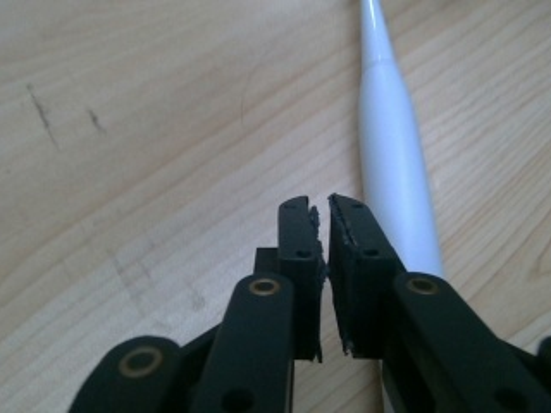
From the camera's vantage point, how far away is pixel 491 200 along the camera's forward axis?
156 millimetres

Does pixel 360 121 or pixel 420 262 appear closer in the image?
pixel 420 262

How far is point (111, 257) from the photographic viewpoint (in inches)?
6.11

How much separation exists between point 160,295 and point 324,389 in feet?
0.236

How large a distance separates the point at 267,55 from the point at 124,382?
167mm

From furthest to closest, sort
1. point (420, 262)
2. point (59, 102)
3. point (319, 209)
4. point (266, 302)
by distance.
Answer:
point (59, 102) > point (319, 209) > point (420, 262) > point (266, 302)

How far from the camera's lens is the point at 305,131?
0.170m

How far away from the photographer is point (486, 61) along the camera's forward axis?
0.586 feet

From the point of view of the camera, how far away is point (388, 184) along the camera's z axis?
0.457 ft

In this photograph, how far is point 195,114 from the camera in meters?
0.176

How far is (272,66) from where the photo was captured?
0.601ft

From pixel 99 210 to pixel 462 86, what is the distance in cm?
17.5

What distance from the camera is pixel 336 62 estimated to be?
0.182 m

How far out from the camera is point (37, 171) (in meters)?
0.170

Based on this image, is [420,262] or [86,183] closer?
[420,262]

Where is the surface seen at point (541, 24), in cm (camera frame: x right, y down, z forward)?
(13.4, -9.1, 18.4)

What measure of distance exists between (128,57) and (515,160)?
190mm

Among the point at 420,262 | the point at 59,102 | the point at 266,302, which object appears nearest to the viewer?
the point at 266,302

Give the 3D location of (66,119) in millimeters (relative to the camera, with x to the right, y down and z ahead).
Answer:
(-100, -41, 178)

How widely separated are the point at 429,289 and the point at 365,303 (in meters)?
0.013

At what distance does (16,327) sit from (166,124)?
10.4 centimetres

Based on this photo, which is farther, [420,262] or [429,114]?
[429,114]

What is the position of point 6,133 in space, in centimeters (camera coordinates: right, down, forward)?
(-12.8, -3.5, 17.7)
